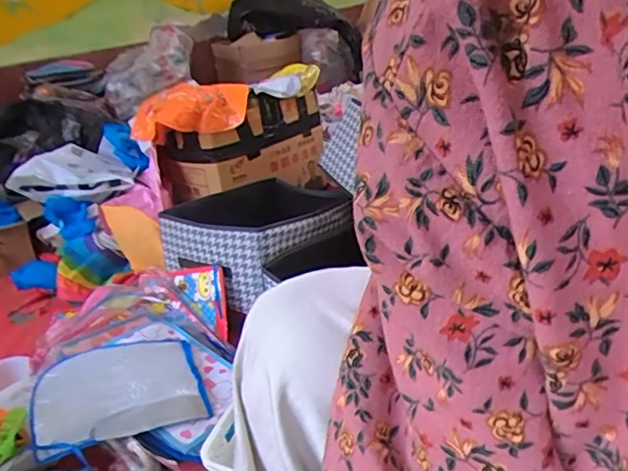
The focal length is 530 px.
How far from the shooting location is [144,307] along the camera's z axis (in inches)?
43.26

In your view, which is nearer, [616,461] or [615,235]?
[615,235]

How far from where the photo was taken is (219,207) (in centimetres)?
128.7

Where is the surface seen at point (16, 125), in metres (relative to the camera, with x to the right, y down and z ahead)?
(-1.216, -0.450, 2.149)

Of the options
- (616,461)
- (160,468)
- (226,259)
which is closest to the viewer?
(616,461)

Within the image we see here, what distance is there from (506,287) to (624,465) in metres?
0.083

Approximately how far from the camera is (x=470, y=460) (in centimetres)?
22.2

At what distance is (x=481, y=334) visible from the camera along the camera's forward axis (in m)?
0.203

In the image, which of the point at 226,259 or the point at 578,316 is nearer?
the point at 578,316

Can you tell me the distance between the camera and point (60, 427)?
30.72 inches

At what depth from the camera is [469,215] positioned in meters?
0.180

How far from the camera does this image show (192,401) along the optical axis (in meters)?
0.863

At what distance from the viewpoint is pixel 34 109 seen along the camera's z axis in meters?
2.111

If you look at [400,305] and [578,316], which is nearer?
[578,316]

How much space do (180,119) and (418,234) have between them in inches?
49.83

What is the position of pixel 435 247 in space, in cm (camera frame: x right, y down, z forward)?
(4.3, 0.4, 18.5)

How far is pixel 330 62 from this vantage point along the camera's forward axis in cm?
281.6

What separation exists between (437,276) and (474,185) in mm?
34

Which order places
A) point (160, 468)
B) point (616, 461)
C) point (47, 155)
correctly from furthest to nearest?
point (47, 155), point (160, 468), point (616, 461)

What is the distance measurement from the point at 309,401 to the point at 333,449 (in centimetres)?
3.3

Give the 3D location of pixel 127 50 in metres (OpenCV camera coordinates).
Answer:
(-0.914, -0.906, 2.573)

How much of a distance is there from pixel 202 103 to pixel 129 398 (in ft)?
2.702

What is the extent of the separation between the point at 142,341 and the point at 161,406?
173 mm
